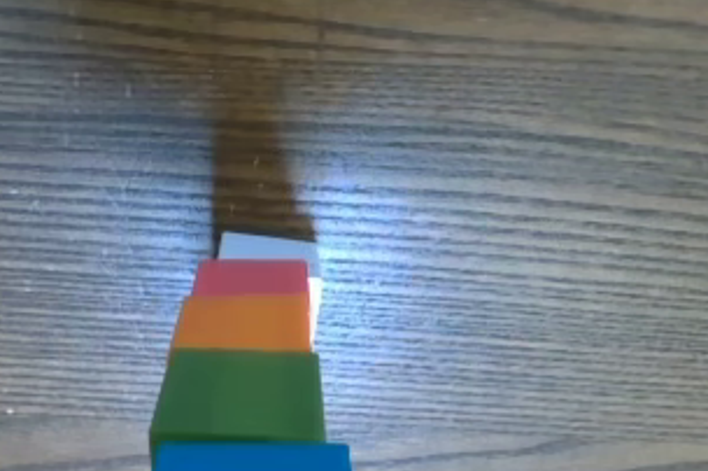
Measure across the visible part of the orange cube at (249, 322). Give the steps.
Physical size ≈ 2.3 cm
Edge pixels: (180, 322), (308, 322)
Size in the image = 308 − 180 = 128 px
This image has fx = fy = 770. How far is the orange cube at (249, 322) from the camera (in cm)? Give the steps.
Distance = focal length × physical size ÷ size in the image = 770 × 2.3 ÷ 128 = 13.8 cm
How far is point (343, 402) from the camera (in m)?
0.227
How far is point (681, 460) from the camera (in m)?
0.234
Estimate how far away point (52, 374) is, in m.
0.224
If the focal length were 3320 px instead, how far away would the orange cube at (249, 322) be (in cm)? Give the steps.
Distance = focal length × physical size ÷ size in the image = 3320 × 2.3 ÷ 128 = 59.7 cm
